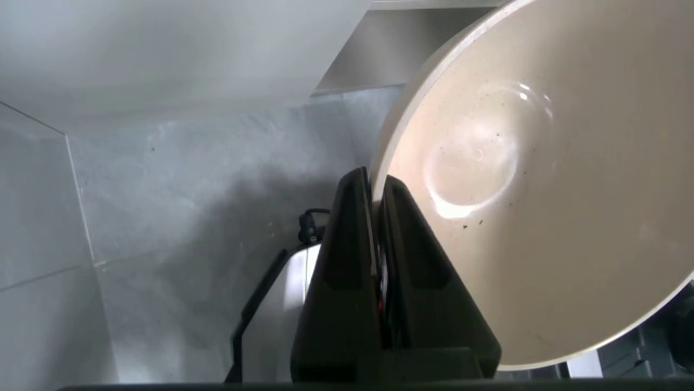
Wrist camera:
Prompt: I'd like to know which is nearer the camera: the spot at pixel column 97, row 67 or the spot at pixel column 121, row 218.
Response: the spot at pixel column 97, row 67

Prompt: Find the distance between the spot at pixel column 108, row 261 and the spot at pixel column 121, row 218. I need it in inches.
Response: 3.3 inches

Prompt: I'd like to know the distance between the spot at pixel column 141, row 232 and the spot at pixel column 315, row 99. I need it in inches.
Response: 18.3 inches

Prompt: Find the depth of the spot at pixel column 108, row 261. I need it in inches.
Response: 26.9 inches

